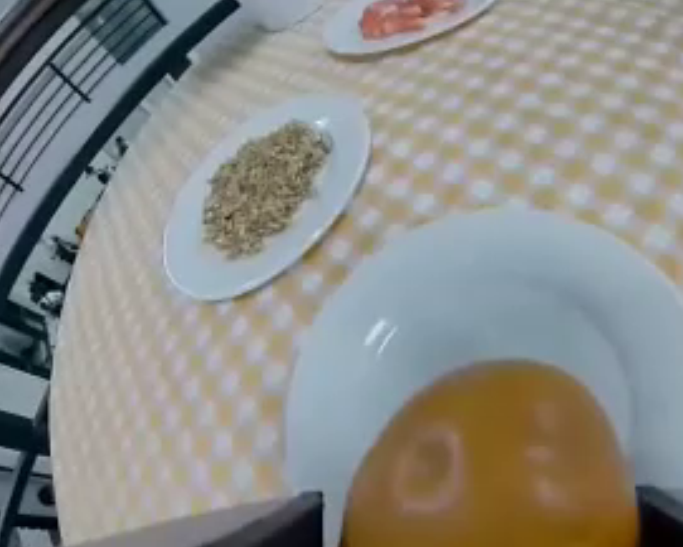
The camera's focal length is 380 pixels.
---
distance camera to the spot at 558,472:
2.0 inches
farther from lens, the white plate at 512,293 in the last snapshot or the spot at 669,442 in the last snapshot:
The white plate at 512,293 in the last snapshot
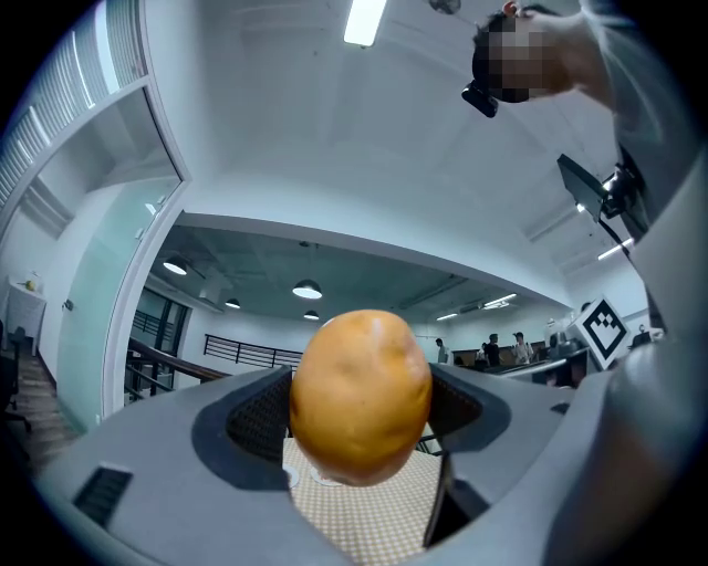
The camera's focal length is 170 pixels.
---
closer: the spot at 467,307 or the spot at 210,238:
The spot at 210,238
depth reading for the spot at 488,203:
91.6 inches
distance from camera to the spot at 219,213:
45.2 inches
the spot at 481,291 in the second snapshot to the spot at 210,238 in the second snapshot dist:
332.7 inches
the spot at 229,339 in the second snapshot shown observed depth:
221.2 inches
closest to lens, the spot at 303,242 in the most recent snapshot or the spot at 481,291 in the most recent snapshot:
The spot at 303,242 in the most recent snapshot
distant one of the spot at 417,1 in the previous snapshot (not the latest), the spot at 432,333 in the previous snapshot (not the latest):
The spot at 417,1 in the previous snapshot (not the latest)
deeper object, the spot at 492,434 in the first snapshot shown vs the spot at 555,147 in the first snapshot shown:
The spot at 555,147 in the first snapshot shown
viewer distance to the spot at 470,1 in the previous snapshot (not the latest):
10.1 inches
